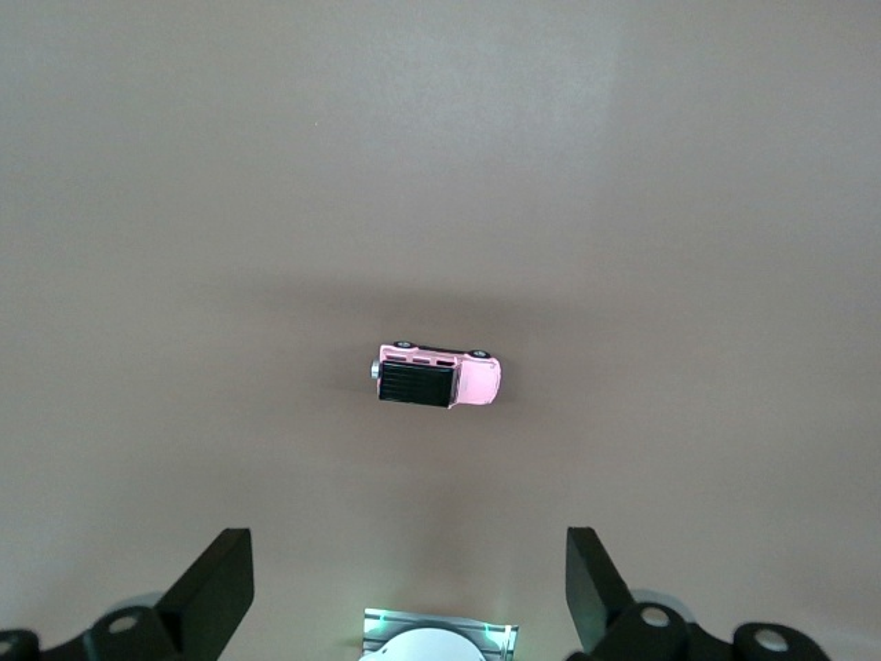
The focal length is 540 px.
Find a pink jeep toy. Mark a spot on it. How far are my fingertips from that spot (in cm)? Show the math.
Where the fingertips would meet: at (411, 538), depth ≈ 16.4 cm
Pink jeep toy: at (415, 375), depth ≈ 52.3 cm
Ahead = object depth - fingertip depth = 52.3 - 16.4 = 35.9 cm
Right of the fingertips ≈ -1.9 cm
Down from the fingertips ≈ -2.4 cm
Distance = √(ahead² + right² + down²) = √(35.9² + (-1.9)² + (-2.4)²) = 36.0 cm
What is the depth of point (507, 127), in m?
0.50
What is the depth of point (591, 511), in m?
0.62
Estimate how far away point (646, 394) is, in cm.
57.5
